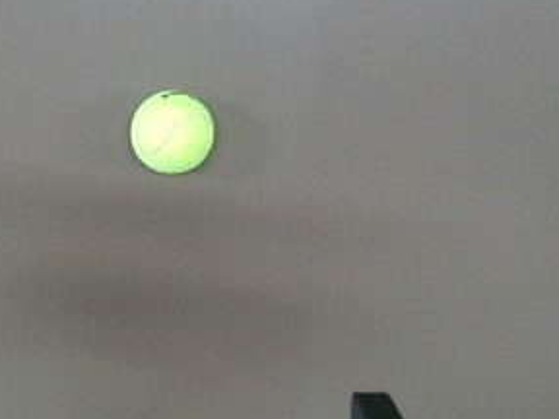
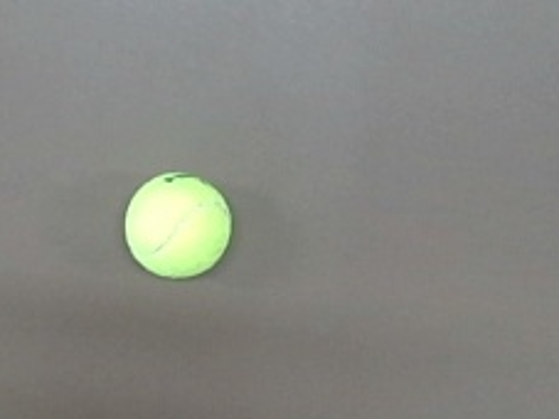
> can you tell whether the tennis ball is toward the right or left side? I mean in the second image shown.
left
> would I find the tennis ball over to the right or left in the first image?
left
